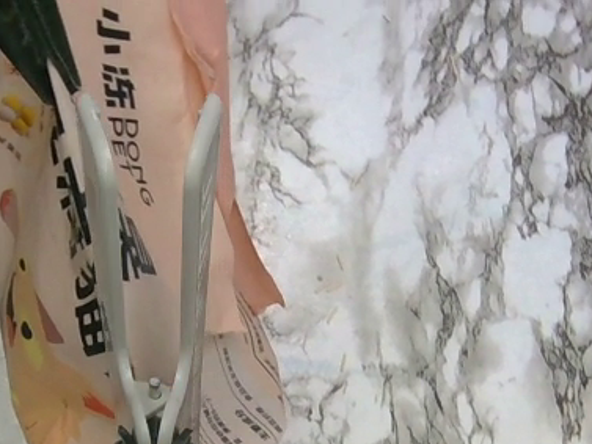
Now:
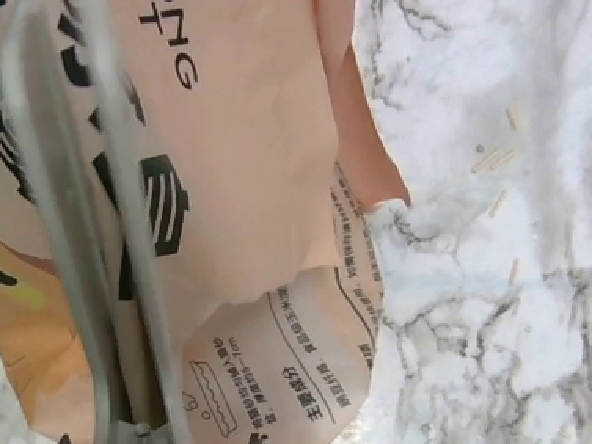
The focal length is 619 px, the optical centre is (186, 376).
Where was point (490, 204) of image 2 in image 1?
[327, 315]
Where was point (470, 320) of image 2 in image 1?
[314, 394]
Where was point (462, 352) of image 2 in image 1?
[308, 417]
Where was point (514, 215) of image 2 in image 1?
[342, 324]
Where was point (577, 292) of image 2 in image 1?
[385, 380]
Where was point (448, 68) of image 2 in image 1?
[299, 226]
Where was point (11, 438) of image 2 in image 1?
out of view
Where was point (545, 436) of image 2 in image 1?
out of view
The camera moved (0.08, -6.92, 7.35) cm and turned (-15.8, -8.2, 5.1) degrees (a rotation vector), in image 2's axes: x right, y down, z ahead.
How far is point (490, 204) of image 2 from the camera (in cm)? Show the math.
In image 1: (327, 315)
Lens distortion: small
With the camera's turn undone = (327, 315) rotated by (15.8, 8.2, -5.1) degrees = (424, 107)
Parallax in y = 107 - 204 = -97 px
Pixels from centre = 107 - 376 = -269 px
Depth = (focal length × move down - pixels from centre × move ahead) / parallax = (619 × (-6.92) - (-269) × 7.35) / (-97) = (-4283.48 - (-1977.15)) / (-97) = -2306.33 / (-97) = 23.8 cm
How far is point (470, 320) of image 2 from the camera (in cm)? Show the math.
In image 1: (314, 394)
Lens distortion: small
With the camera's turn undone = (314, 394) rotated by (15.8, 8.2, -5.1) degrees = (410, 200)
Parallax in y = 200 - 320 = -120 px
Pixels from centre = 200 - 376 = -176 px
Depth = (focal length × move down - pixels from centre × move ahead) / parallax = (619 × (-6.92) - (-176) × 7.35) / (-120) = (-4283.48 - (-1293.6)) / (-120) = -2989.88 / (-120) = 24.9 cm
